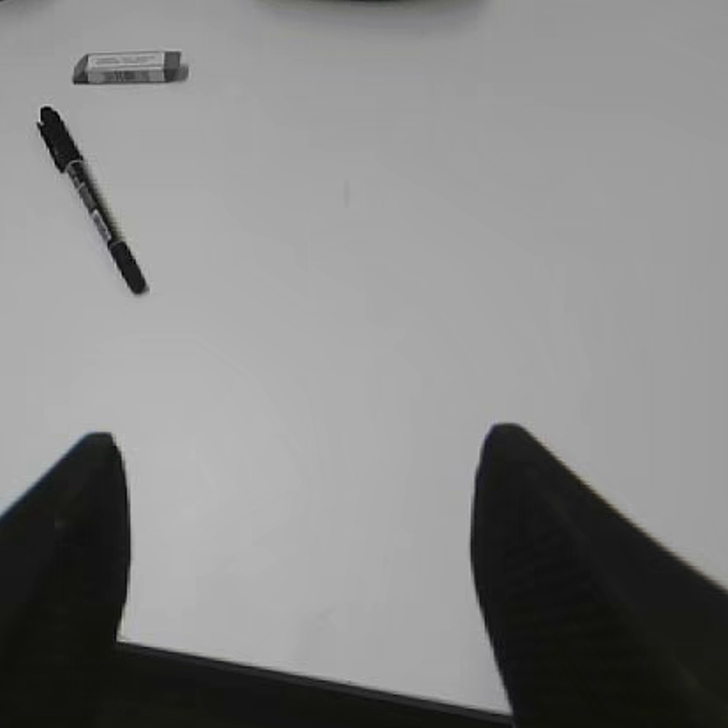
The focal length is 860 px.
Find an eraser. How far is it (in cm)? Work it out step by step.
Pixel: (99, 67)
Opposite edges: (74, 69), (180, 66)
Apparent size = √((180 - 74)² + (69 - 66)²) = 106 px
True size ≈ 6.2 cm
Distance from the camera = focal length × true size / apparent size = 860 × 6.2 / 106 = 50.3 cm
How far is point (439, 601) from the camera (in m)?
0.33
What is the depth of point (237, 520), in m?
0.35
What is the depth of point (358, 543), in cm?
34.6
